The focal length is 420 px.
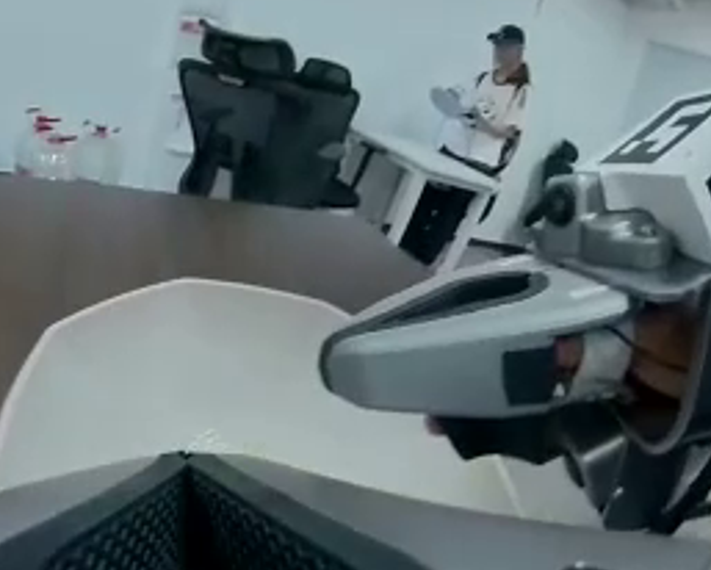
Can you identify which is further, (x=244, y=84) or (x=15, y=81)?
(x=15, y=81)

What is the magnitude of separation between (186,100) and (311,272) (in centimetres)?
118.8

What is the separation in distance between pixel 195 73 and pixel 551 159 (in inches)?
160.48

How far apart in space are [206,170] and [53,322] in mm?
1405

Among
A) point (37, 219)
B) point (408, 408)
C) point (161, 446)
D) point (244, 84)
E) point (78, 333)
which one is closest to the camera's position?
point (408, 408)

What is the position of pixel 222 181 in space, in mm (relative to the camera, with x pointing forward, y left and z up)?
(1613, 518, 426)

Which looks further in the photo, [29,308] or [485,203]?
[485,203]

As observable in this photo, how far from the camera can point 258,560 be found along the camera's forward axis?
3.08 inches

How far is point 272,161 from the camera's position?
5.111ft

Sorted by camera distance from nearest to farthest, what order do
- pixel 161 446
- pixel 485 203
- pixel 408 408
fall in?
pixel 408 408, pixel 161 446, pixel 485 203

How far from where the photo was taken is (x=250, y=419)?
33.6cm

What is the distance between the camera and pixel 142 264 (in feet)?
1.540

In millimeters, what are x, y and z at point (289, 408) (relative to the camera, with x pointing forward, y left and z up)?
(352, 52, -105)

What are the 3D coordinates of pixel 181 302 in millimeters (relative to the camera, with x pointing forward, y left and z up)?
(307, 133, -15)

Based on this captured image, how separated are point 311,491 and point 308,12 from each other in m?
2.946

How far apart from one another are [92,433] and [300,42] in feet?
9.187

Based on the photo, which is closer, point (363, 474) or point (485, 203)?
point (363, 474)

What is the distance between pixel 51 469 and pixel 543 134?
4759 mm

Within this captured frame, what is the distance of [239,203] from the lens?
0.766 m

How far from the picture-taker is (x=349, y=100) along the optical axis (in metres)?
2.662

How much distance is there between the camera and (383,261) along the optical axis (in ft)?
2.580

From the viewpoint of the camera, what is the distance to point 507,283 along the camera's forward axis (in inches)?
7.57

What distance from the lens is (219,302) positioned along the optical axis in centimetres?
32.6
